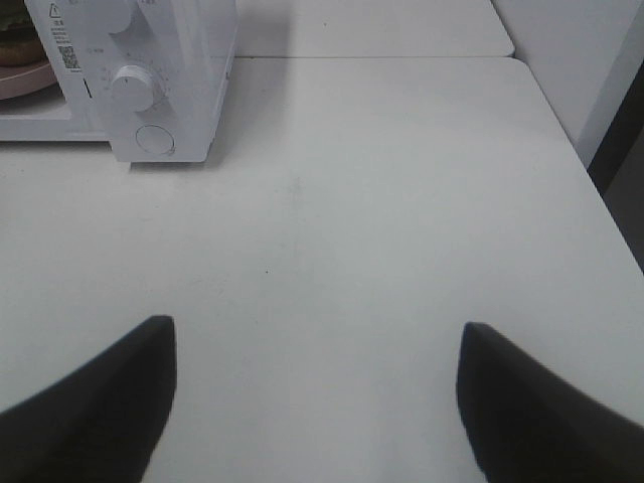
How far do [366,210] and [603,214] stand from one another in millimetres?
223

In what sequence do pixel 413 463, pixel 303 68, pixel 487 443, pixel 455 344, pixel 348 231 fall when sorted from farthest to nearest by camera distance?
pixel 303 68
pixel 348 231
pixel 455 344
pixel 413 463
pixel 487 443

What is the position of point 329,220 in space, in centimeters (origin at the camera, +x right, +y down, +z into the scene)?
(0.7, -0.3, 47.5)

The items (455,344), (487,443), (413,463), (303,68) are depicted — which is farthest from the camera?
(303,68)

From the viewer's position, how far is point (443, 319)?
39.9 cm

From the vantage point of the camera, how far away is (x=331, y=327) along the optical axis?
394mm

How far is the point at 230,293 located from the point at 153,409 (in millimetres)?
317

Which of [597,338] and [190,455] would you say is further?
[597,338]

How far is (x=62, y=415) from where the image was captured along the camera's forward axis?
0.07 m

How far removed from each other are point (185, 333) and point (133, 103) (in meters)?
0.21

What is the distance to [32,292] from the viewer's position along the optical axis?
1.375ft

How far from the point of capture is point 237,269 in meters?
0.43

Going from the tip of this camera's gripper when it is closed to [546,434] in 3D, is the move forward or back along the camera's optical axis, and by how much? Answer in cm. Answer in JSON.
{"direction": "back", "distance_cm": 3.7}

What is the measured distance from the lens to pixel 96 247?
45.2 centimetres

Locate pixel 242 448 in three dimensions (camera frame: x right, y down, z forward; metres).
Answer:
(-0.053, 0.147, 0.331)

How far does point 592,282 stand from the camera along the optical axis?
0.42 m

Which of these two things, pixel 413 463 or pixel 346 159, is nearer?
pixel 413 463

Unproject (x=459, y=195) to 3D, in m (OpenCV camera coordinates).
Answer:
(0.135, -0.028, 0.499)

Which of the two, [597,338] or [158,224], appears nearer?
[597,338]

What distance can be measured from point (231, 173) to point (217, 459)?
0.930ft

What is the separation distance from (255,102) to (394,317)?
33.7cm

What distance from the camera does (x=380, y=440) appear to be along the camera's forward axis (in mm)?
334

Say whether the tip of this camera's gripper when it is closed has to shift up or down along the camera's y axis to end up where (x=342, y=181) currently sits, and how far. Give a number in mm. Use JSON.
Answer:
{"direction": "up", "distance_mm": 74}

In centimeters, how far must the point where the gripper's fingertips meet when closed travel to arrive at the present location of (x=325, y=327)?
27.8

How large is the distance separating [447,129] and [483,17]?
0.976 feet

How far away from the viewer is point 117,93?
0.44 m

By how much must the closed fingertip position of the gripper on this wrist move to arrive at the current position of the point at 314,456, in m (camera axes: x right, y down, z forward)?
(-0.005, 0.119, 0.207)
